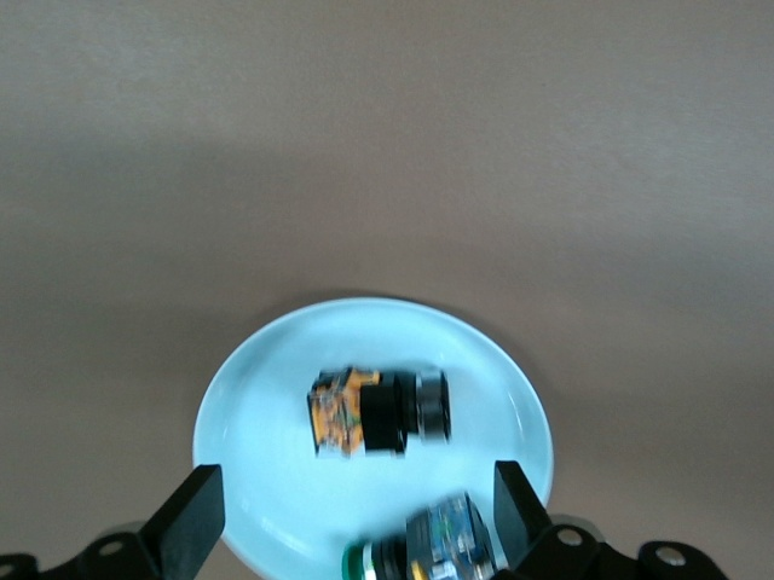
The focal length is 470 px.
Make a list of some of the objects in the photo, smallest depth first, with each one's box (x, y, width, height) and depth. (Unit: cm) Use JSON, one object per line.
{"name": "black camera", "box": [307, 367, 144, 89], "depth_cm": 22.4}
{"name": "black camera", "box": [342, 493, 153, 87], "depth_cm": 24.5}
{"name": "light blue plate", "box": [194, 298, 359, 282], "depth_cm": 27.1}

